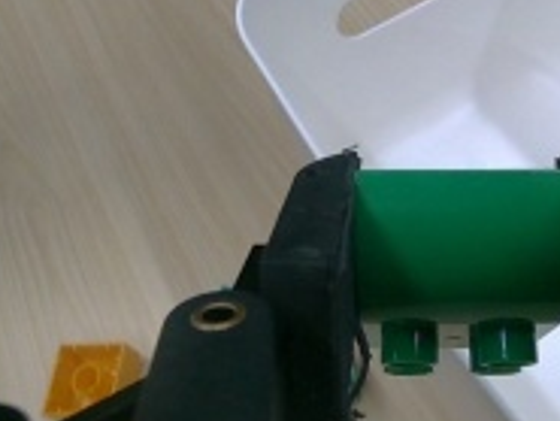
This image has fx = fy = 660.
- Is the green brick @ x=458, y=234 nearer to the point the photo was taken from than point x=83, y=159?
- Yes.
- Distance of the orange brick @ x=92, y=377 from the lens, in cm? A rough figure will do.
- I'd say 33 cm.
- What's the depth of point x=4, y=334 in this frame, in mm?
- Roughly 365 mm.
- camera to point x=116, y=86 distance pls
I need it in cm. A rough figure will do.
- That's 43 cm.
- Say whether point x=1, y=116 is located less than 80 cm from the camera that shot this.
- Yes.
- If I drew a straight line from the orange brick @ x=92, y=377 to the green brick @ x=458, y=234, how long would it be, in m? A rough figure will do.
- roughly 0.27 m
